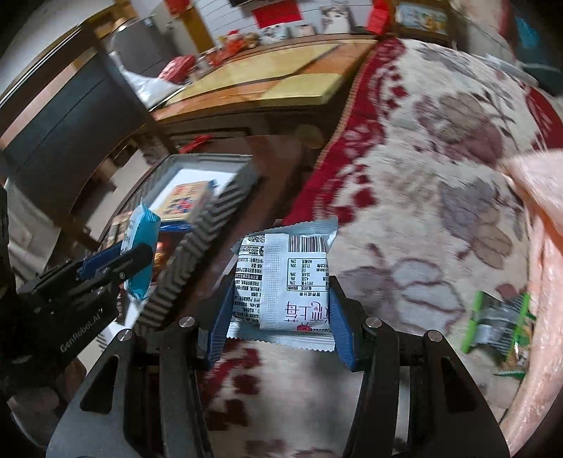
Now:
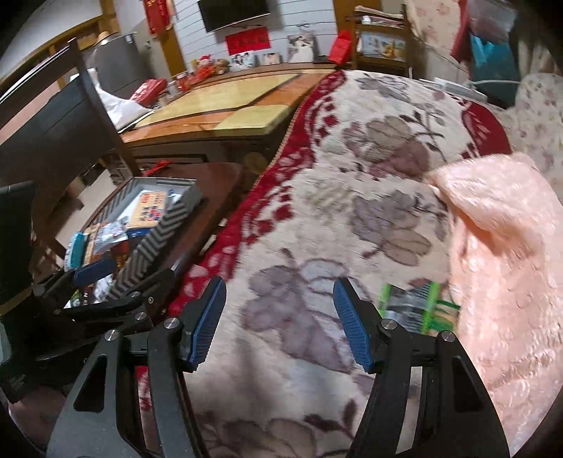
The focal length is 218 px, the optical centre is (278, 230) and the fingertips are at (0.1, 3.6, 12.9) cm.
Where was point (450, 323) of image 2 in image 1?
[528, 336]
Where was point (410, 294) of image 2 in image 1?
[506, 307]
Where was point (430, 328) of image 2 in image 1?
[515, 343]
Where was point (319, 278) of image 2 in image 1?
[414, 283]
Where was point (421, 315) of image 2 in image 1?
[513, 330]
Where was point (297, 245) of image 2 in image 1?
[386, 239]
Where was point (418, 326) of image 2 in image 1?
[508, 342]
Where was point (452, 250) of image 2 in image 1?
[532, 254]
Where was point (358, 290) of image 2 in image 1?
[452, 297]
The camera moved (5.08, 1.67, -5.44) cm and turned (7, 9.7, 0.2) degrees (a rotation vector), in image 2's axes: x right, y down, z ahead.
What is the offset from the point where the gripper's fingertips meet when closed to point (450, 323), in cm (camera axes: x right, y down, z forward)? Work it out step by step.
Same point in image 1: (528, 336)
Lens distortion: too large to triangulate
Depth by eye ≈ 15.9 cm
Right of the camera ≈ 18.1 cm
Down from the camera ≈ 9.7 cm
Offset = (right, down, depth) - fingertips = (18.1, 9.7, 15.9) - (0.1, 3.6, 12.9) = (18.0, 6.1, 3.0) cm
Would closing now pinch that exact spot? no
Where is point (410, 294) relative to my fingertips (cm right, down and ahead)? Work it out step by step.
Same point in image 1: (506, 307)
Lens distortion: too large to triangulate
Depth by eye ≈ 17.2 cm
Right of the camera ≈ 12.4 cm
Down from the camera ≈ 6.1 cm
Offset = (right, down, depth) - fingertips = (12.4, 6.1, 17.2) - (0.1, 3.6, 12.9) = (12.3, 2.5, 4.3) cm
Would closing now pinch that exact spot? no
